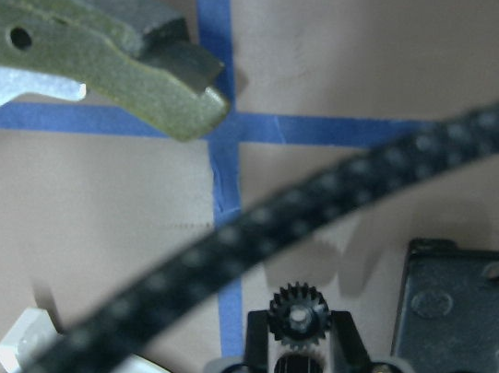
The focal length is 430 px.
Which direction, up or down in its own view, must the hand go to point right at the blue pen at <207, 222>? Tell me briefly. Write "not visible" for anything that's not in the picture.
not visible
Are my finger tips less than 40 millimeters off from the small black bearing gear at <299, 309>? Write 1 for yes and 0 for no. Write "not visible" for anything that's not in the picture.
1
